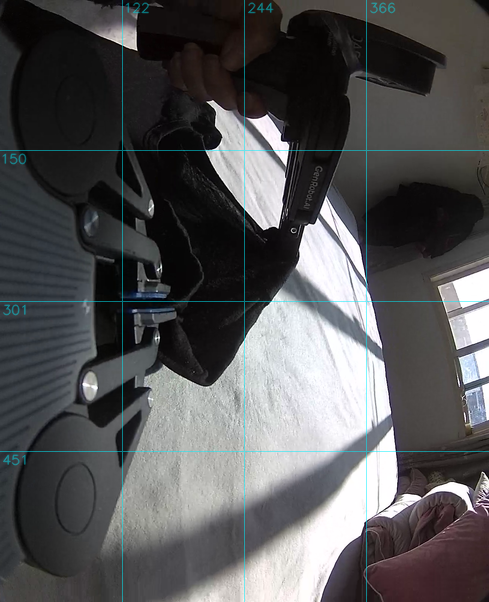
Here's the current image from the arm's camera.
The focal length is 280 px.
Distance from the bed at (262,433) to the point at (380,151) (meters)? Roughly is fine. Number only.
2.2
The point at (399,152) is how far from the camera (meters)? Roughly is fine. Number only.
1.6
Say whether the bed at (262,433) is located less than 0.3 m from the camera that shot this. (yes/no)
Yes
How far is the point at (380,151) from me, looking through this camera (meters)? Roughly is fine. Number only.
1.7
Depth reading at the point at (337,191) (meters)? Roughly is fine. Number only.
1.4
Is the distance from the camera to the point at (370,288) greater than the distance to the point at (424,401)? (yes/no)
Yes
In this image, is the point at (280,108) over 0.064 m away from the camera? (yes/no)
Yes
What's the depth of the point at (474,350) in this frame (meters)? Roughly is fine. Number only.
1.7
